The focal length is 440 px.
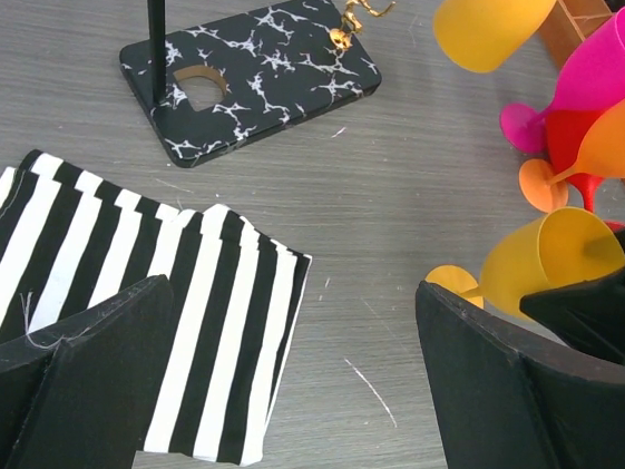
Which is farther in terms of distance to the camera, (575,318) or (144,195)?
(144,195)

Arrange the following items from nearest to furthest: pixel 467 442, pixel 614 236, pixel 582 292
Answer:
pixel 467 442
pixel 582 292
pixel 614 236

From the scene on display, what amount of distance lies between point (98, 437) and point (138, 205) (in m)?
0.329

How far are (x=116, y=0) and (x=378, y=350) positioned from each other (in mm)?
458

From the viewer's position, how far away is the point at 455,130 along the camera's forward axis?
54.4cm

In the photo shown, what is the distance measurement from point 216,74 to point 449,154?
0.285 m

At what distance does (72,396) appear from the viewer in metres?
0.083

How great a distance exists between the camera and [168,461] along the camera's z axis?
0.344 meters

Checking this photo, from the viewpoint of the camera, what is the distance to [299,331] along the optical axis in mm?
408

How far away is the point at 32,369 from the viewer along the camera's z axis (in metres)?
0.071

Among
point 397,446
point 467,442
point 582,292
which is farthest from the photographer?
point 397,446

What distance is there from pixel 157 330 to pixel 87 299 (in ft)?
0.860

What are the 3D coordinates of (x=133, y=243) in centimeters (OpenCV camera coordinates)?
(-15.8, 0.8, 37.9)

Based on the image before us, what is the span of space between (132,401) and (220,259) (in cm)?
28.5

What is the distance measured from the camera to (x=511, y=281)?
1.076 feet

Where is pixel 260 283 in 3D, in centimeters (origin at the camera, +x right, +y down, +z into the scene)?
(-4.8, 4.5, 39.9)

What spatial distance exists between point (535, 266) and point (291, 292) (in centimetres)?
20.2

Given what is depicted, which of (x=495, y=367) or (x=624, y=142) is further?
(x=624, y=142)

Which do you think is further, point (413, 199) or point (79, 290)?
point (413, 199)

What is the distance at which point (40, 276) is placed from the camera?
35.0cm

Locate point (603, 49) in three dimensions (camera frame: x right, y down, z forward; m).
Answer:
(0.287, -0.183, 0.436)

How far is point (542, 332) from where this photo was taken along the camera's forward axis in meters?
0.481

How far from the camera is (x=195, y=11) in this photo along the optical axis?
0.486m
